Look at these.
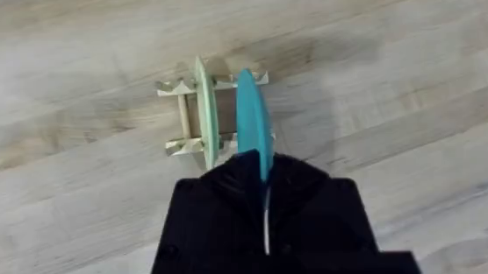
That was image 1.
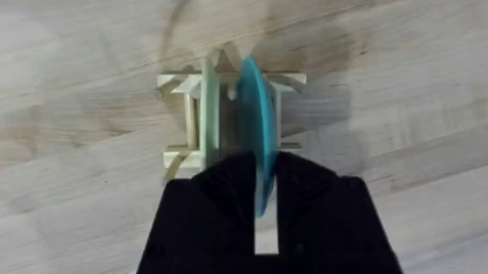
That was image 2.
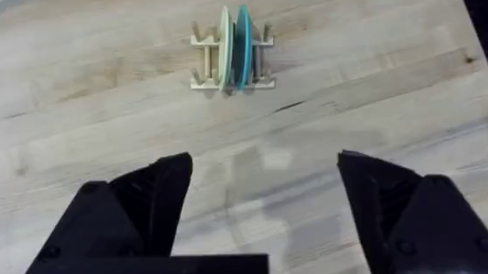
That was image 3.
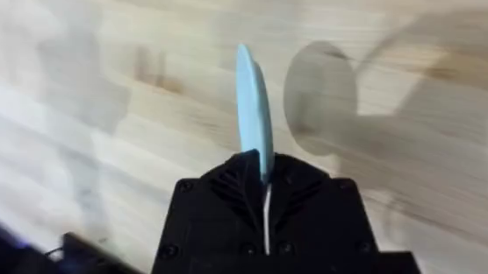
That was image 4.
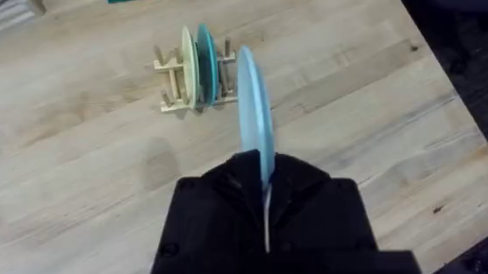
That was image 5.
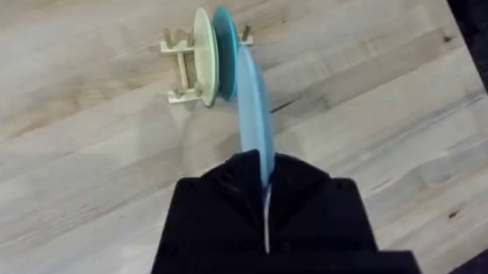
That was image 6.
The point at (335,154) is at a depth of 47 centimeters.
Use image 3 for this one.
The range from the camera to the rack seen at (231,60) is 39 centimeters.
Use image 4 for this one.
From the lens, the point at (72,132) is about 52 centimeters away.
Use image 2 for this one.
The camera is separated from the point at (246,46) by 28 centimeters.
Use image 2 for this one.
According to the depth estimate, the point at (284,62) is 28 centimeters from the camera.
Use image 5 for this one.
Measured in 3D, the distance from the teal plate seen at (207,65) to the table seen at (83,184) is 25 centimeters.
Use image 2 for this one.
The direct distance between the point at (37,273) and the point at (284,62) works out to 32 centimeters.
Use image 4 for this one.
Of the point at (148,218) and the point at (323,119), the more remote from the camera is the point at (148,218).
